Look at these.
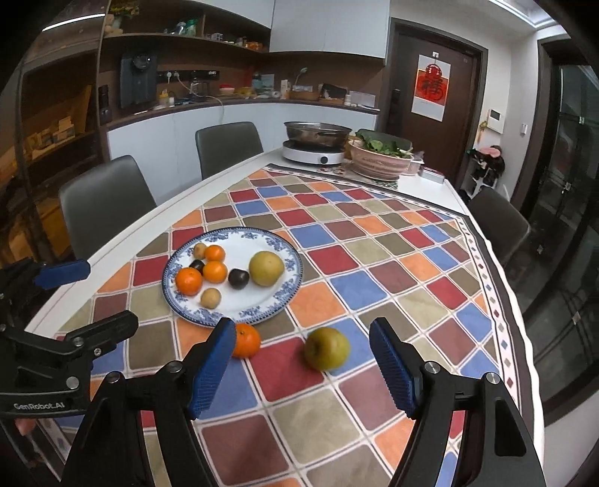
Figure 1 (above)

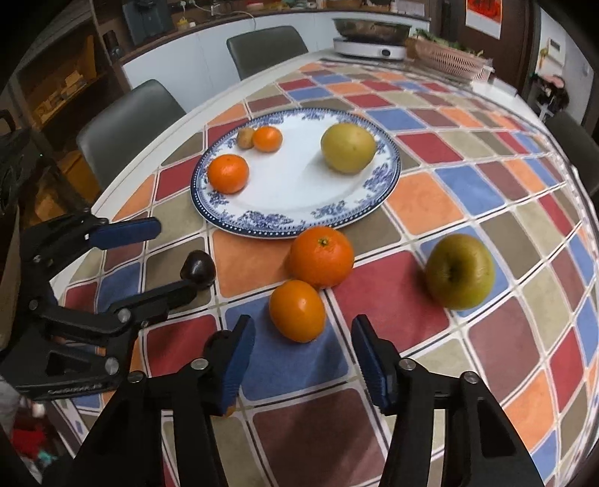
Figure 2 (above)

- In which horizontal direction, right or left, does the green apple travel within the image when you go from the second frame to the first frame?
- Left.
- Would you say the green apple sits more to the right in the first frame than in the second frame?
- No.
